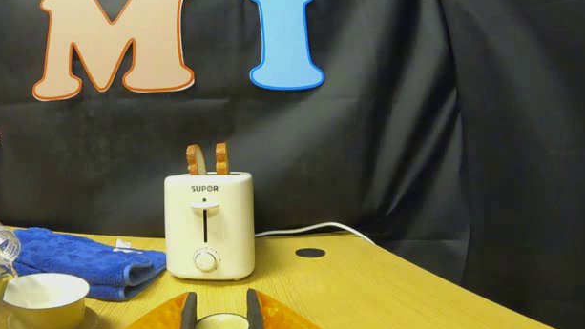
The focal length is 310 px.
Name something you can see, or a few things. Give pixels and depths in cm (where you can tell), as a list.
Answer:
- small white teacup lid [221,328]: 11.5 cm
- folded blue towel [81,260]
- cream toaster [209,225]: 39.6 cm
- wooden table [397,318]: 28.3 cm

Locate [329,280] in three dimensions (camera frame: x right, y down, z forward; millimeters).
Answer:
(61, 189, 417)

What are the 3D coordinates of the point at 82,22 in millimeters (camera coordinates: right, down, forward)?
(-467, -387, 520)

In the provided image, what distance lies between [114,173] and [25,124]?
0.891 ft

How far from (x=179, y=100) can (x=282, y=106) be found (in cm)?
22.3

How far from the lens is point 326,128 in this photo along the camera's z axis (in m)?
0.657

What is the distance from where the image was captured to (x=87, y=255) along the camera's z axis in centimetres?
39.2

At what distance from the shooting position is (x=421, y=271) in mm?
415

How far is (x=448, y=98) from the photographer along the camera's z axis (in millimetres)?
631

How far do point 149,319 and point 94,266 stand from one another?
0.304 m

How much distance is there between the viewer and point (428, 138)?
2.118ft

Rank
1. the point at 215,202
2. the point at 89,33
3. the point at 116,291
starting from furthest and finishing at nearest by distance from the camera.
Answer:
the point at 89,33 → the point at 215,202 → the point at 116,291

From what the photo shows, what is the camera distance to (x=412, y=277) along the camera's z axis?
0.399 m

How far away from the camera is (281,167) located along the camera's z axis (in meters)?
0.656

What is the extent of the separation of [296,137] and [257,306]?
1.803 feet

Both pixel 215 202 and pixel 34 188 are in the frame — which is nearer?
pixel 215 202

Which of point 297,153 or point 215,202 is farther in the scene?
point 297,153

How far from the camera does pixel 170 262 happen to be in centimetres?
40.6
